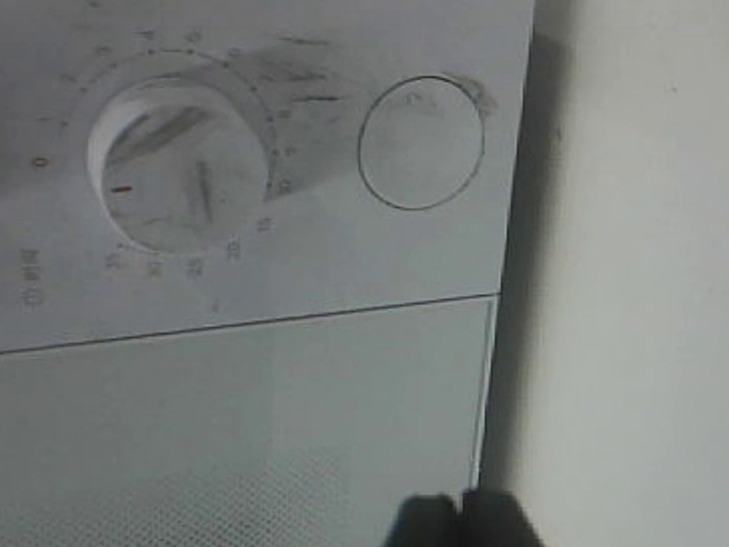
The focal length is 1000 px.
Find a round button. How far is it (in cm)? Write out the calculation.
Position in the image: (423, 131)
Endpoints: (421, 79), (421, 209)
Apparent size = 209 - 79 = 130 px
Physical size: about 3.4 cm
Distance from the camera = focal length * physical size / apparent size = 1000 * 3.4 / 130 = 26.2 cm
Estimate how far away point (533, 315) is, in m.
0.31
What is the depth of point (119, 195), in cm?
21.5
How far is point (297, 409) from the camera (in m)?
0.28
